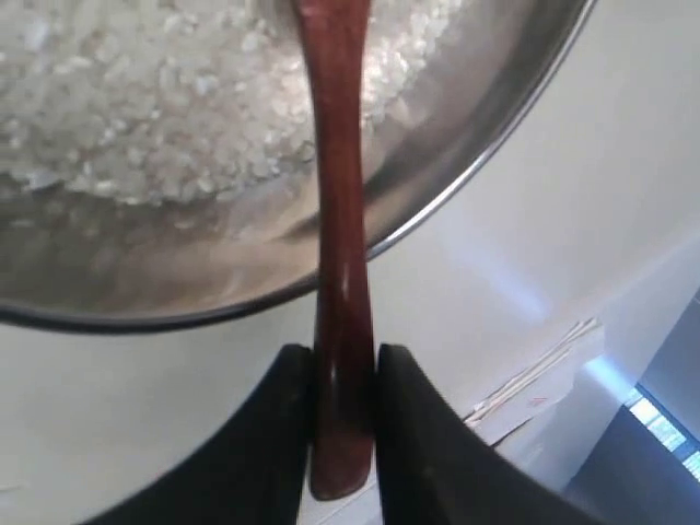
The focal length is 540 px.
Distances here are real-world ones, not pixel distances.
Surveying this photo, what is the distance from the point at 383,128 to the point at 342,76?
0.149ft

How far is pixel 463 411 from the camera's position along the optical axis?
20.03 inches

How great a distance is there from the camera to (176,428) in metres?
0.26

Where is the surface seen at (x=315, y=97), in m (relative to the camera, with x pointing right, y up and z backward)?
(-0.006, 0.026, -0.099)

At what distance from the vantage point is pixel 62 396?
20.3cm

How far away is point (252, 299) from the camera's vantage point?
118 mm

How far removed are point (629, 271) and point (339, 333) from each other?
48.5cm

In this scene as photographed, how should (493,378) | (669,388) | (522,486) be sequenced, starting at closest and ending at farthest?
(522,486)
(493,378)
(669,388)

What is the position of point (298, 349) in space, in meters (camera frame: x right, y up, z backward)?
(-0.010, -0.023, -0.111)

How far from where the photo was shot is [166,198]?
0.12 m

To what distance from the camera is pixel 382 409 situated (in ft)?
0.33

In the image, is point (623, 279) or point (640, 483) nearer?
point (623, 279)

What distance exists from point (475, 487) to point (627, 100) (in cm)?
28.5

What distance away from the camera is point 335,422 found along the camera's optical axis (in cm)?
10.7

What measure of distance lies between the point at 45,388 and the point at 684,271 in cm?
66.1

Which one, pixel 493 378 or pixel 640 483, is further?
pixel 640 483

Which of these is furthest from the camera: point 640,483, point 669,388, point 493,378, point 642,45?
point 640,483

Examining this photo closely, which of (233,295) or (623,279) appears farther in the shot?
(623,279)

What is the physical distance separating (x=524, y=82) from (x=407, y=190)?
37mm

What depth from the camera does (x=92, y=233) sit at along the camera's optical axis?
112mm

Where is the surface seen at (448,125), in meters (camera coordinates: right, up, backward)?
(0.025, 0.029, -0.135)

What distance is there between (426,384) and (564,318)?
44.3 cm

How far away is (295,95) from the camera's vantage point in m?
0.12
